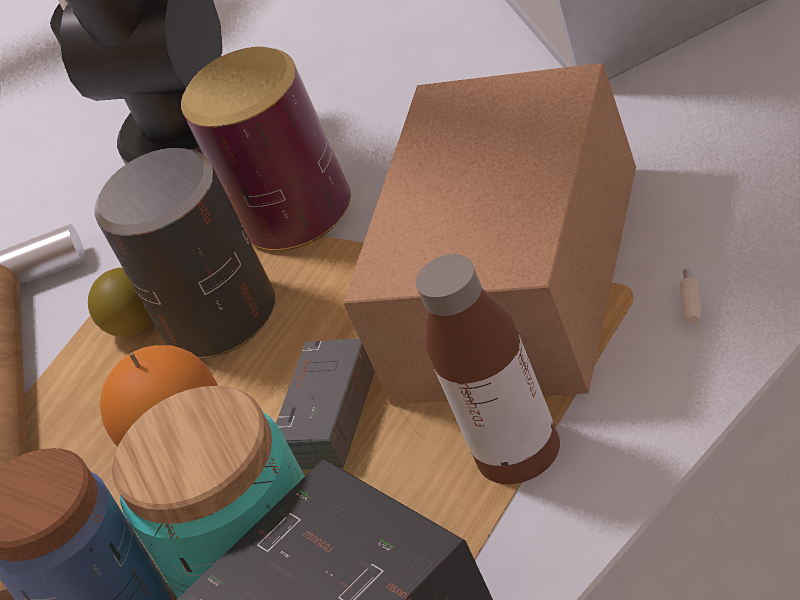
1. From where this photo was taken, how far away is the plug at <690, 297>?
107.2 cm
2. From where this photo was taken, how far away is pixel <27, 259>?
127.8 cm
3. From where this photo was taken, how far away is the can at <185, 251>?
112.3 cm
4. From where this photo was taken, how far away is the jar at <200, 477>?
96.6 cm
5. From where this photo was taken, how far away is the box at <325, 401>?
108.4 cm
6. From where this photo was taken, how far away is pixel <162, 269>?
112.9 cm
7. How far off is pixel <249, 373> from whoever took this picture?
115.9 cm
